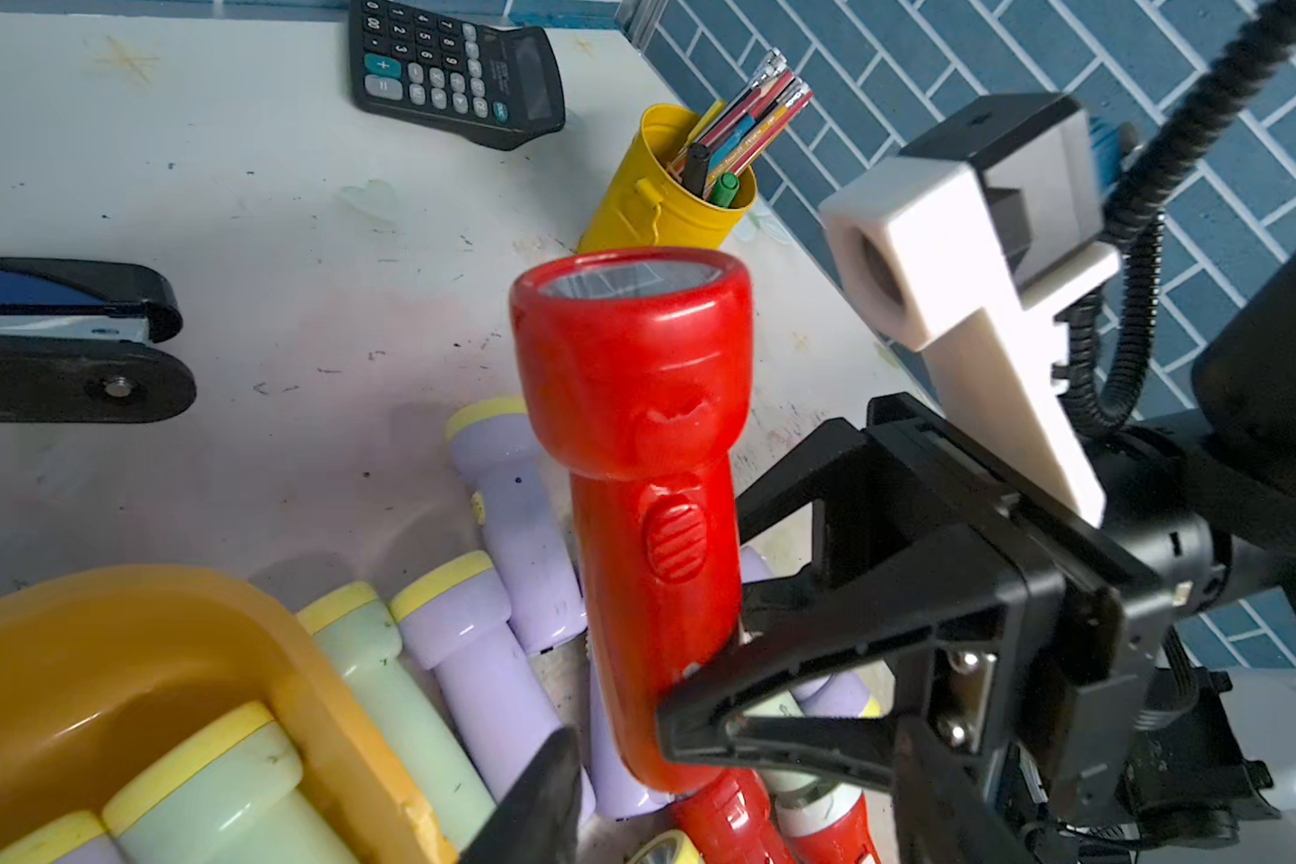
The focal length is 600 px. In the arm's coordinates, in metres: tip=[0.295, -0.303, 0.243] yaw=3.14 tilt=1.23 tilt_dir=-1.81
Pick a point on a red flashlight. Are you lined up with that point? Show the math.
Red flashlight: pixel (627, 322)
Going straight down, the gripper lands at: (445, 841)
Offset right in the picture ≈ -0.035 m (as if seen from straight overhead; perspective puts the point's pixel right of the landing spot)
Offset up in the picture ≈ 0.048 m
Picture right, in the arm's axes = (cos(yaw), sin(yaw)) = (cos(3.14), sin(3.14)) = (-1.000, 0.002)
Picture up, in the arm's axes = (-sin(yaw), cos(yaw)) = (-0.002, -1.000)
Move = offset right × picture right + offset up × picture up = -0.035 × (-1.000, 0.002) + 0.048 × (-0.002, -1.000) = (0.035, -0.048) m
Goal = tip + move = (0.295, -0.303) + (0.035, -0.048) = (0.330, -0.351) m
Distance to move = √(0.035² + (-0.048)²) = 0.059 m
Lined up (within 0.02 m)? 0.059 ≥ 0.02, so no
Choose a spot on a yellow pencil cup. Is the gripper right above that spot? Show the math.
Yellow pencil cup: pixel (645, 213)
Going straight down, the gripper lands at: (445, 841)
Offset right in the picture ≈ 0.023 m
Offset up in the picture ≈ 0.316 m
Picture right, in the arm's axes = (cos(yaw), sin(yaw)) = (cos(3.14), sin(3.14)) = (-1.000, 0.002)
Picture up, in the arm's axes = (-sin(yaw), cos(yaw)) = (-0.002, -1.000)
Move = offset right × picture right + offset up × picture up = 0.023 × (-1.000, 0.002) + 0.316 × (-0.002, -1.000) = (-0.024, -0.316) m
Goal = tip + move = (0.295, -0.303) + (-0.024, -0.316) = (0.271, -0.619) m
Distance to move = √((-0.024)² + (-0.316)²) = 0.317 m
Lined up (within 0.02 m)? 0.317 ≥ 0.02, so no
